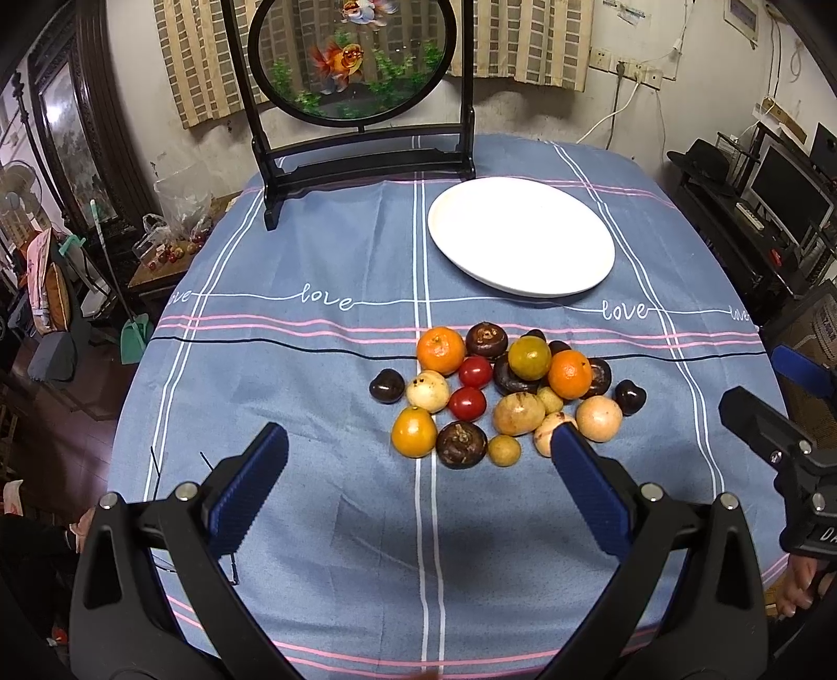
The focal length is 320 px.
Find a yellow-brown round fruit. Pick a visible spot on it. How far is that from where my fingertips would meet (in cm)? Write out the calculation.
Where the fingertips would meet: pixel (417, 415), depth ≈ 13.1 cm
Yellow-brown round fruit: pixel (414, 428), depth ≈ 25.0 cm
Ahead = object depth - fingertip depth = 25.0 - 13.1 = 11.9 cm
Right of the fingertips ≈ -0.3 cm
Down from the fingertips ≈ 4.3 cm
Distance = sqrt(ahead^2 + right^2 + down^2) = sqrt(11.9^2 + (-0.3)^2 + 4.3^2) = 12.7 cm
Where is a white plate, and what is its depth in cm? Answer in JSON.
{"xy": [527, 239], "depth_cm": 41.6}
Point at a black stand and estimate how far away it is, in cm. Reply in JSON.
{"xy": [283, 185], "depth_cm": 49.1}
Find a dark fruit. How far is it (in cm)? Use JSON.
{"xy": [460, 442], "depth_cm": 25.2}
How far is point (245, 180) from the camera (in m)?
1.118
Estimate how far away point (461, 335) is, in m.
0.336
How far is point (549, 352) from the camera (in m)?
0.258
